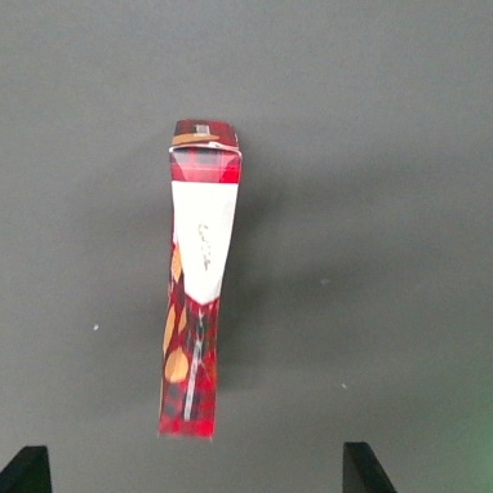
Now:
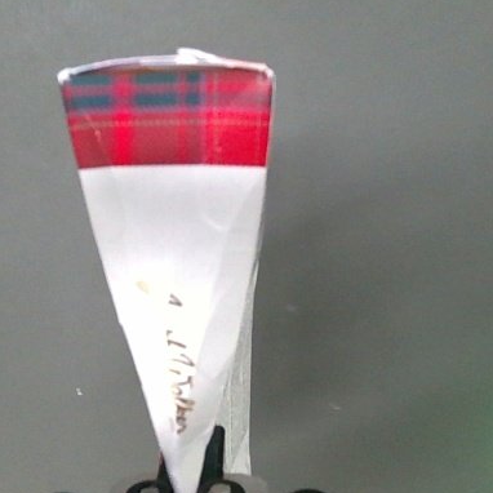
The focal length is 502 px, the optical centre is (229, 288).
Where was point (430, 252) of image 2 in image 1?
[469, 244]
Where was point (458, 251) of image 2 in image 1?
out of view
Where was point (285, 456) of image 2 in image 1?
[278, 424]
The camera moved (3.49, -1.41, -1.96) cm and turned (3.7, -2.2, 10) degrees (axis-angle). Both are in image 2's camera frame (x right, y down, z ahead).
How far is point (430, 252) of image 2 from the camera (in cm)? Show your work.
In image 1: (469, 244)
Lens distortion: small
Corrected for the turn = (469, 244) rotated by (-3.7, 2.2, -10) degrees = (483, 233)
Shift in x = 483 - 430 = 53 px
Pixels from centre = 483 - 229 = 254 px
Depth = (focal length * move right - pixels from centre * move ahead) / shift = (502 * 3.49 - 254 * (-1.96)) / 53 = (1751.98 - (-497.84)) / 53 = 2249.82 / 53 = 42.4 cm
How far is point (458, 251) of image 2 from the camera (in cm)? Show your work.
In image 1: out of view, so can't triangulate
Estimated depth ~ 42.5 cm
